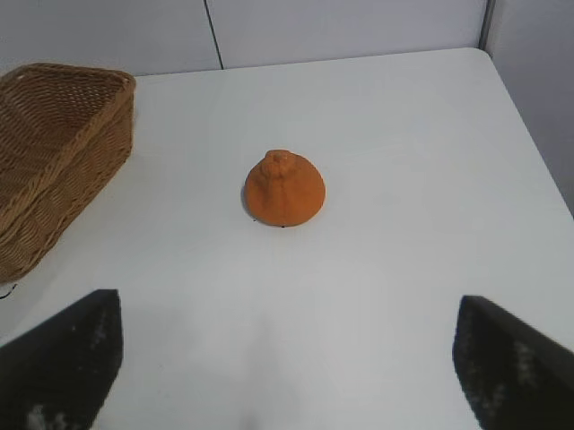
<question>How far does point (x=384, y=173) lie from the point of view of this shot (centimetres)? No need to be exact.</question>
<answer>~57 centimetres</answer>
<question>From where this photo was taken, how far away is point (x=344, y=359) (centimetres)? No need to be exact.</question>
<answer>~41 centimetres</answer>
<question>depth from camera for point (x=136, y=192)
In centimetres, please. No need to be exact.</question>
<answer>~58 centimetres</answer>
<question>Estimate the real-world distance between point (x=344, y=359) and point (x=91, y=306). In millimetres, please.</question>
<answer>~336 millimetres</answer>
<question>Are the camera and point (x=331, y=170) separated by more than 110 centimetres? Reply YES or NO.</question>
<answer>NO</answer>
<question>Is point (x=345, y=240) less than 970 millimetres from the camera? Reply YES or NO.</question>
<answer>YES</answer>
